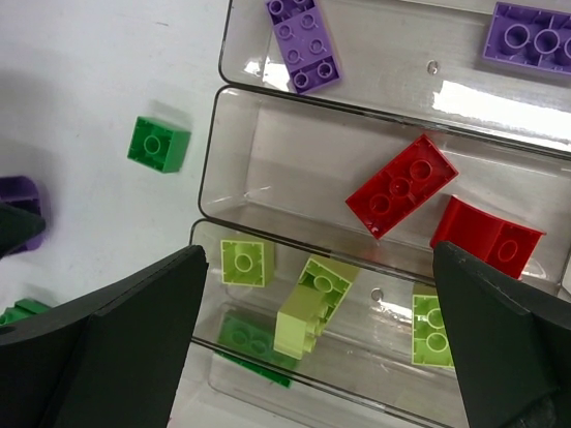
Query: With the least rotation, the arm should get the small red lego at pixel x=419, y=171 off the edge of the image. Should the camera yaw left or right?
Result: left
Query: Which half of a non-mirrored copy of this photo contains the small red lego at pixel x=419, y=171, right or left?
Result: right
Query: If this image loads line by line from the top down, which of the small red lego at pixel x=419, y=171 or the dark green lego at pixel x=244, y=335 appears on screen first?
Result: the small red lego
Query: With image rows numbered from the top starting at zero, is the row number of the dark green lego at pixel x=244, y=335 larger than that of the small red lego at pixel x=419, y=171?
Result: yes
